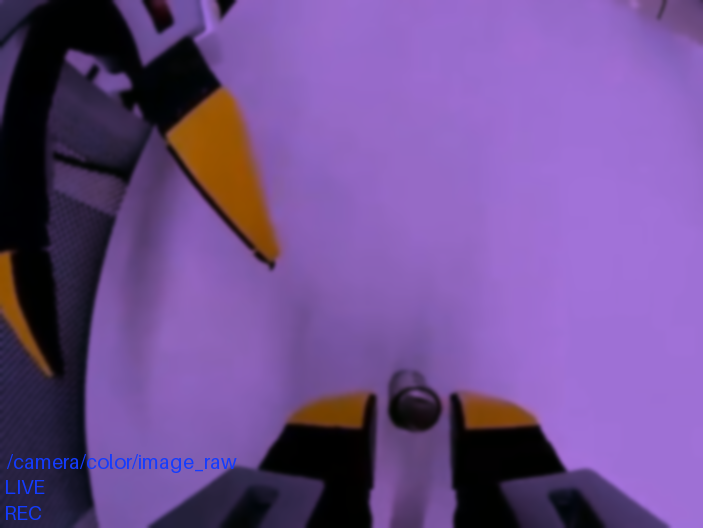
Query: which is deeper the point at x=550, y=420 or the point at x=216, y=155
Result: The point at x=550, y=420
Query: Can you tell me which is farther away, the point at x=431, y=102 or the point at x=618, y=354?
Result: The point at x=431, y=102
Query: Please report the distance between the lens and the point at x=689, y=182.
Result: 15.3cm
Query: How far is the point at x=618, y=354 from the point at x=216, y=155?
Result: 19.8cm
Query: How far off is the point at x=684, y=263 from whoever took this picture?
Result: 14.1cm
